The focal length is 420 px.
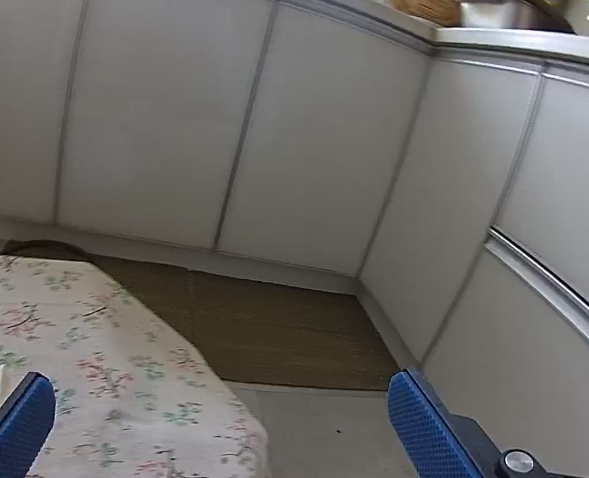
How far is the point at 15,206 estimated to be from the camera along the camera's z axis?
83.4 cm

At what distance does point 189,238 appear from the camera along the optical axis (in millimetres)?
979

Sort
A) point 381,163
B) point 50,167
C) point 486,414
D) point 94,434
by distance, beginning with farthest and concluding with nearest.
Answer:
point 381,163 > point 50,167 > point 486,414 > point 94,434

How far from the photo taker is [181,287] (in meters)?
0.964

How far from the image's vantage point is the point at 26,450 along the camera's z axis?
7.1 cm

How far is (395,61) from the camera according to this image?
0.906 meters

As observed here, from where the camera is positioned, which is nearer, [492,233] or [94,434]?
[94,434]

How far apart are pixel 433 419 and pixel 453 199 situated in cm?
78.8

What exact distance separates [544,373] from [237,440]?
0.464 meters

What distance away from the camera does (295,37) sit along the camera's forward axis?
2.743 ft

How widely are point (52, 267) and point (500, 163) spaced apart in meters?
0.727

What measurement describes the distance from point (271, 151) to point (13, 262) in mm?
641

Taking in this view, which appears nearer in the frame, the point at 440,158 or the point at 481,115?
the point at 481,115

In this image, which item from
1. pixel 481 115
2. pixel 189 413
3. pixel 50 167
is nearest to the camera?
pixel 189 413

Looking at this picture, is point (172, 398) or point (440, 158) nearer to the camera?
point (172, 398)

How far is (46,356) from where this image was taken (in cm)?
30.7

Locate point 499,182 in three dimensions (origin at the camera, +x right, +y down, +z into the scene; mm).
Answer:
(373, -104, 682)

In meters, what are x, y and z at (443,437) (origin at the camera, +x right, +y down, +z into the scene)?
(0.035, 0.043, 0.080)

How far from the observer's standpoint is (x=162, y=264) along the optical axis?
1018 millimetres

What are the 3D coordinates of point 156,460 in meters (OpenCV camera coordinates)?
(-0.096, 0.162, 0.260)

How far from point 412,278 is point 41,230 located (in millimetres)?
888

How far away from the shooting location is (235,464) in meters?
0.286

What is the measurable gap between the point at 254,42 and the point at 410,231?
0.541 metres
